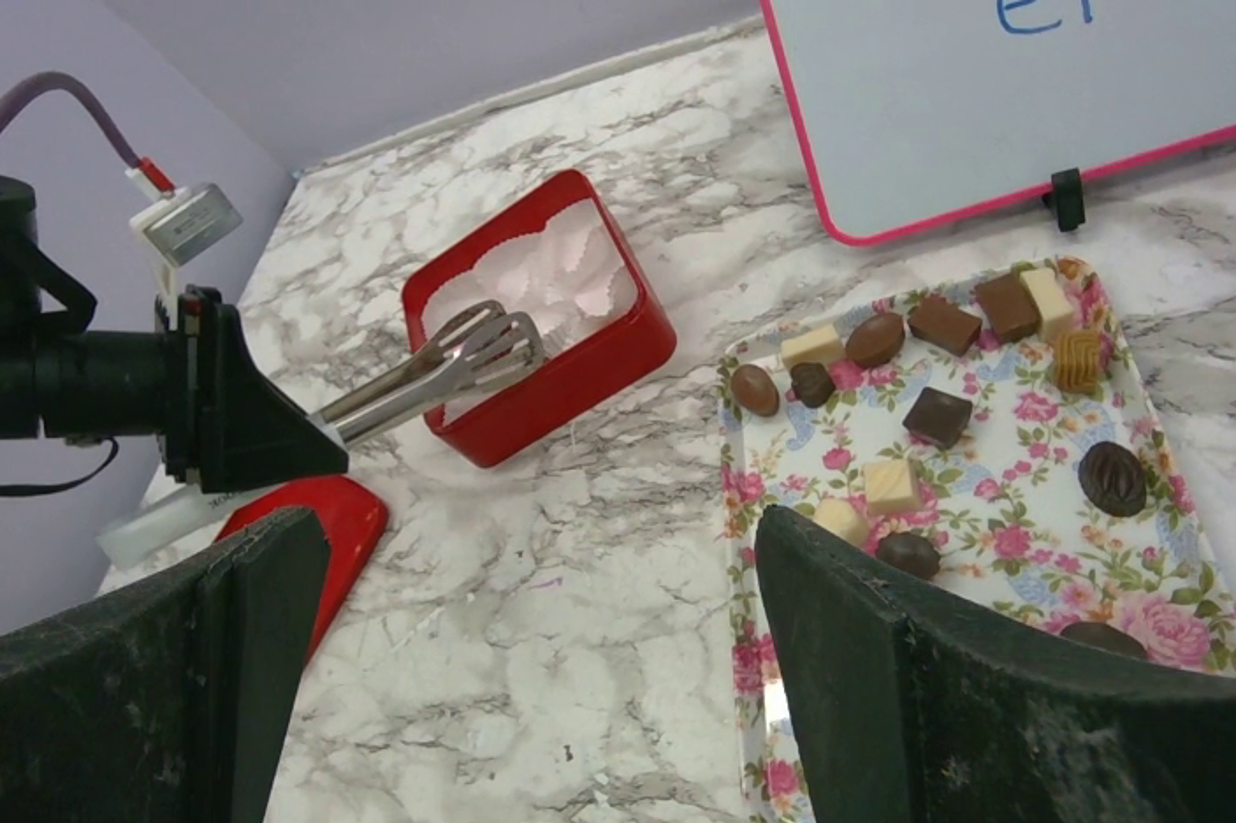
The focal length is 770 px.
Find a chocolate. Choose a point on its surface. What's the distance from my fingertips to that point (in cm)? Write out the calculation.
Where the fingertips would meet: at (536, 524), depth ≈ 14.9 cm
Chocolate: at (1110, 470), depth ≈ 35.8 cm
Forward = object depth − fingertip depth = 35.8 − 14.9 = 20.9 cm
Right of the fingertips ≈ 26.5 cm
Down from the fingertips ≈ 0.2 cm
Total distance = √(forward² + right² + down²) = √(20.9² + 26.5² + 0.2²) = 33.8 cm
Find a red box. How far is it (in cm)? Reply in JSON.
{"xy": [603, 364], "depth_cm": 52.8}
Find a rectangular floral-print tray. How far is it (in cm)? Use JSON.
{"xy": [1059, 563], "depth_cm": 35.8}
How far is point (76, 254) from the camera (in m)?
0.82
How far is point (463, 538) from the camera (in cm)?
55.8
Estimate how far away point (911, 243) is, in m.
0.49
